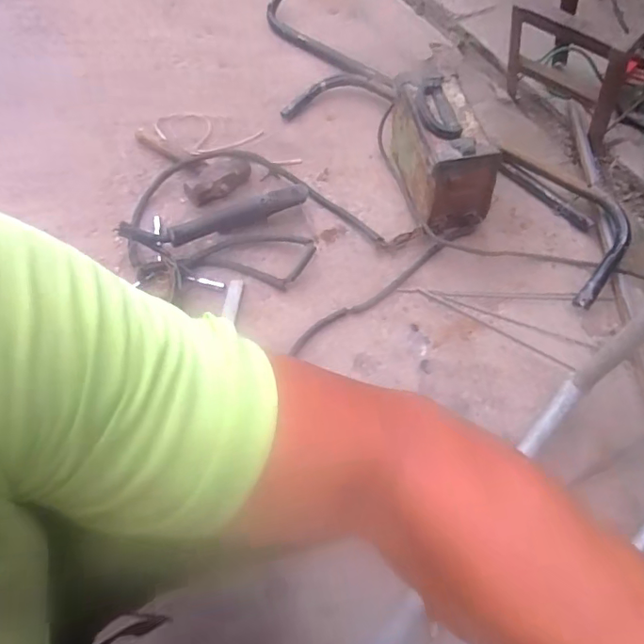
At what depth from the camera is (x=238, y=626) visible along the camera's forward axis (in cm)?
73.1

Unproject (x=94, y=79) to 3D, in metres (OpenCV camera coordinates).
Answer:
(-0.627, -0.670, 1.443)

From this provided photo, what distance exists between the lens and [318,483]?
0.791 feet

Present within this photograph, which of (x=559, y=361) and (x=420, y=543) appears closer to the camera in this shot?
(x=420, y=543)

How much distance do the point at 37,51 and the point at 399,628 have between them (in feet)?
5.61

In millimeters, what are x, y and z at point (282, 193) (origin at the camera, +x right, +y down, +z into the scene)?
(-81, -269, 1093)

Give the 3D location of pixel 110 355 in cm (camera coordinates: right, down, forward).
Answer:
(-7.4, 1.2, 18.7)

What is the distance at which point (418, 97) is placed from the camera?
1.03 meters

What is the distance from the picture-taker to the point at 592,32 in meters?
1.09

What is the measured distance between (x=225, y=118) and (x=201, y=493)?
1.32 metres

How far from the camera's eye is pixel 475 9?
1629mm

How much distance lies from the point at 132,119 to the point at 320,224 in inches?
24.41

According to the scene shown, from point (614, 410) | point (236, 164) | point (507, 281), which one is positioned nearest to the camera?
point (614, 410)

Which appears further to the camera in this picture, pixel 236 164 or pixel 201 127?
pixel 201 127

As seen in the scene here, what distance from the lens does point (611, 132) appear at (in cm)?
130.9

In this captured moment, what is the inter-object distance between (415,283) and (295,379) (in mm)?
805

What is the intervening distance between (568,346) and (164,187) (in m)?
0.89

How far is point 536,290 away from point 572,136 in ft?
1.77

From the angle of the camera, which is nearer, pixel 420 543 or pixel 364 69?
pixel 420 543

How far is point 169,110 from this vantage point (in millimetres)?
1330

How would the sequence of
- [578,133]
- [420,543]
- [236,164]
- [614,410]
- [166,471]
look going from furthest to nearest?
[578,133]
[236,164]
[614,410]
[420,543]
[166,471]

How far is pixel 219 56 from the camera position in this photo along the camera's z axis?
1470 millimetres

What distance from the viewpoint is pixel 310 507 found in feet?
0.79
